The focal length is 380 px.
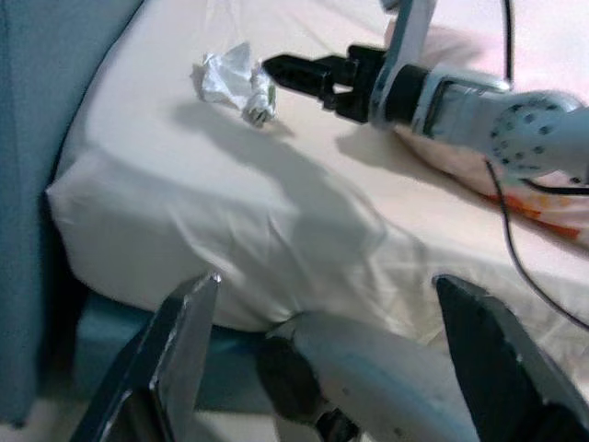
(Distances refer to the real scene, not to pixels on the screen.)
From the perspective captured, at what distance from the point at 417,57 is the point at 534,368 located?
28.4 centimetres

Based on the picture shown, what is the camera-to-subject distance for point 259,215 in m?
0.33

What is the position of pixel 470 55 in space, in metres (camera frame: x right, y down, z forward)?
(0.187, -0.178, 0.406)

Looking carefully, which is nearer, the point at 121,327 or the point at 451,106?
the point at 451,106

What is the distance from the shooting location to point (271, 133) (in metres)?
0.42

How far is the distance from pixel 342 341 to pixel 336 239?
0.294 feet

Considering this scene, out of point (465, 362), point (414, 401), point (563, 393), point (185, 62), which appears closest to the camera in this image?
point (563, 393)

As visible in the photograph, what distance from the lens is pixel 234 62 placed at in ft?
1.47

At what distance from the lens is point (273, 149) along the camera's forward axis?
401mm

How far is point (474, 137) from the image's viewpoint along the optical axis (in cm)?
27.2

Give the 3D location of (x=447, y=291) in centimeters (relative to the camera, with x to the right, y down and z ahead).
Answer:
(4.2, 2.0, 10.4)

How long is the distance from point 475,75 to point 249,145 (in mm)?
218

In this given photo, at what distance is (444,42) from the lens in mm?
489

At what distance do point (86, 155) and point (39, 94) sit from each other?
7.3cm

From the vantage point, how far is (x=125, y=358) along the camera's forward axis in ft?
0.23

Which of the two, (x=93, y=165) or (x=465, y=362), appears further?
(x=93, y=165)

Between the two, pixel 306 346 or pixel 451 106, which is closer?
pixel 451 106

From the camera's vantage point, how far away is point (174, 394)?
0.242ft

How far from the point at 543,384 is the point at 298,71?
0.29 meters

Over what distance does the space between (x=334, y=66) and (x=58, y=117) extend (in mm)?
222

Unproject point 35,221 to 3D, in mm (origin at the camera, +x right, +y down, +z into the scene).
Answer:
(-207, 2, 293)

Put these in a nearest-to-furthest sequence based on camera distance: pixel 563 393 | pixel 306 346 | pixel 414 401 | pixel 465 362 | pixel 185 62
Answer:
pixel 563 393 → pixel 465 362 → pixel 414 401 → pixel 306 346 → pixel 185 62

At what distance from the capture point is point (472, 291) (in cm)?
9.4
